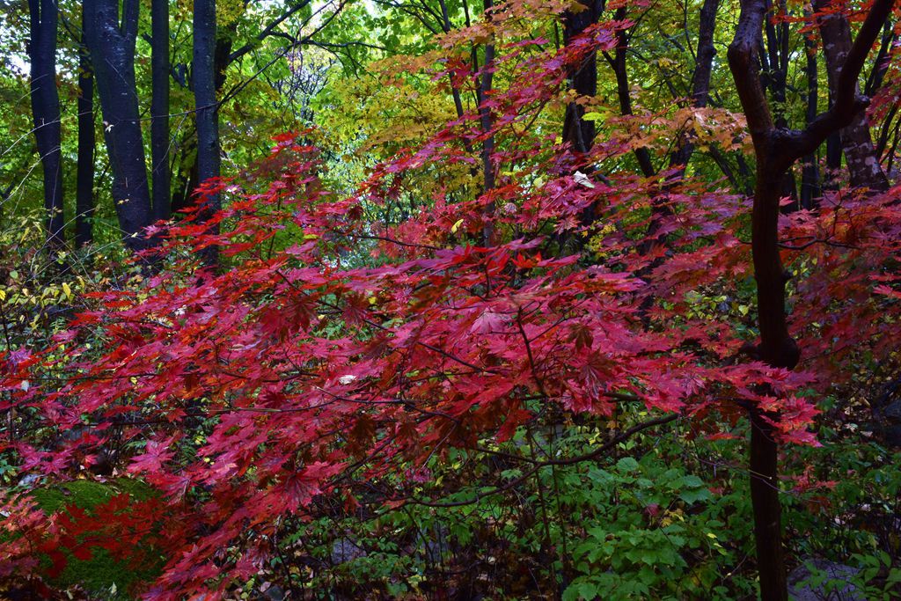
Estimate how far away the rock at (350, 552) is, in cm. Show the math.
Opposite edges: (331, 554), (366, 554)
True size: about 25.6 cm
Apparent size = 366 - 331 = 35 px
Focal length: about 590 px
Depth = focal length * true size / apparent size = 590 * 25.6 / 35 = 431.5 cm
